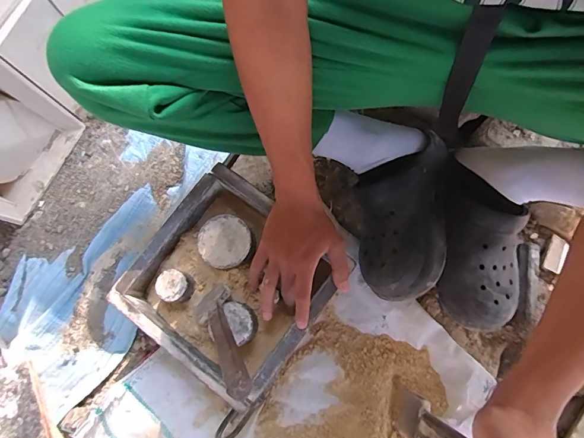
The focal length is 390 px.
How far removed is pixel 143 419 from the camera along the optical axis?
587 millimetres

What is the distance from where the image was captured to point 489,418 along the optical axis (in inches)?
10.94

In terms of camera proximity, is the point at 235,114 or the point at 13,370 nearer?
the point at 235,114

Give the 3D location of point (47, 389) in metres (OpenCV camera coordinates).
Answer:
(-0.373, 0.260, 0.588)

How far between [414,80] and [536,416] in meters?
0.320

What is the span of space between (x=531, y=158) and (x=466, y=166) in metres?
0.082

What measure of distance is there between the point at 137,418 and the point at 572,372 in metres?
0.570

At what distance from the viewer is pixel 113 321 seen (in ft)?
1.999

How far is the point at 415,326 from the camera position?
0.568m

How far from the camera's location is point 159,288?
50.8 centimetres

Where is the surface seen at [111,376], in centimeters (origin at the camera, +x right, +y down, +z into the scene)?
(-28.2, 24.6, 60.1)

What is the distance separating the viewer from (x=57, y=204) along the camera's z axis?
0.649 meters

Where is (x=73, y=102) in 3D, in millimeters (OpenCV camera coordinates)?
(-364, -194, 644)

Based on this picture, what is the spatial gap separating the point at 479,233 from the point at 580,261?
0.214 metres

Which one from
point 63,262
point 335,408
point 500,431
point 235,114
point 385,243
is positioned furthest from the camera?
point 63,262

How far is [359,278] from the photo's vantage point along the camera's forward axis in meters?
0.599

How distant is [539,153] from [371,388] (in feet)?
1.308

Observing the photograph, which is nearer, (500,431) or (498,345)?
(500,431)

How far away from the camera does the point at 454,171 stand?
560 mm

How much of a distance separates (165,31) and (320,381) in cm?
51.1

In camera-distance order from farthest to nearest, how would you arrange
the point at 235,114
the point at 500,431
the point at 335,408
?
the point at 335,408
the point at 235,114
the point at 500,431

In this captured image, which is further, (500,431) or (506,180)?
(506,180)

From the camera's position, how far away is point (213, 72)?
0.418 m
